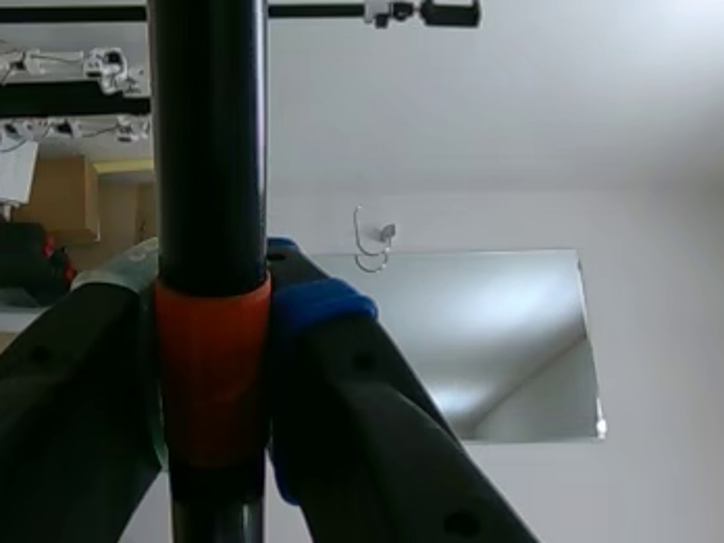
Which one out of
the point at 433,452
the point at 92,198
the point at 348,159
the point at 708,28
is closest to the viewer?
the point at 433,452

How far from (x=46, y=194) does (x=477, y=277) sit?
134.8 centimetres

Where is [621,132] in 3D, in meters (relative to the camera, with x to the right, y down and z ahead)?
(0.748, -0.407, 2.406)

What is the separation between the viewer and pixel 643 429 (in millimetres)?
2507

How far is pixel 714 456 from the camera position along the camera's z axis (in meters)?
2.484

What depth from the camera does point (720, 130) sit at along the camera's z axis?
2.409m

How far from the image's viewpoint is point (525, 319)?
103.35 inches

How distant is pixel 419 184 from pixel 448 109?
43.0cm

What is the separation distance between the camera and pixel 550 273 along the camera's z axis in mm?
2670

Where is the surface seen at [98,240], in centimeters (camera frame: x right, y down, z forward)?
(-78.2, -9.3, 236.9)

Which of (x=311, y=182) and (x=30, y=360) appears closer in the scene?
(x=30, y=360)

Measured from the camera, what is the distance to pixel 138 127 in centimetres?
193.8

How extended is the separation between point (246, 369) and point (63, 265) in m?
2.334

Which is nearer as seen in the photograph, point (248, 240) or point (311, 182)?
point (248, 240)

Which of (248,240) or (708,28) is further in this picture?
(708,28)

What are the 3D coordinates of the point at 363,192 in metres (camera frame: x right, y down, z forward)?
(0.000, -0.264, 2.712)

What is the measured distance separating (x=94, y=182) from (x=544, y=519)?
163.1 cm

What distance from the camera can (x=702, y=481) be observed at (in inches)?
96.92

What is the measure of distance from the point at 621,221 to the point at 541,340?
19.10 inches

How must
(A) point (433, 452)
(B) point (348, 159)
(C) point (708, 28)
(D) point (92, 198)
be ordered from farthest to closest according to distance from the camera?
(B) point (348, 159), (D) point (92, 198), (C) point (708, 28), (A) point (433, 452)

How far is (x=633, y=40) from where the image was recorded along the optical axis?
2002 mm

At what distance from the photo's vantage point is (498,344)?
260.1cm

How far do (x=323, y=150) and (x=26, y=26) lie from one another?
0.966 m
